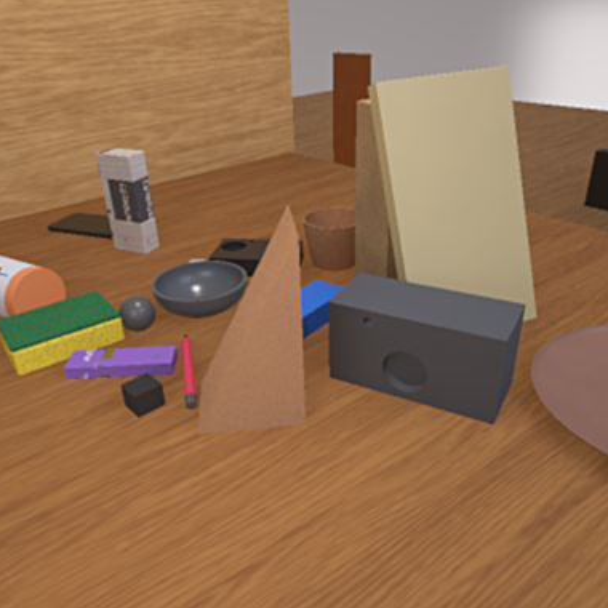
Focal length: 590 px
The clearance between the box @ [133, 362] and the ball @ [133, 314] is 4 centimetres.
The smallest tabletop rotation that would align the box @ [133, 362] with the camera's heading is 88°.
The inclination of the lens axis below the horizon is 28°.
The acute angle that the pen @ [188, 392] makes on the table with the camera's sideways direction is 78°.
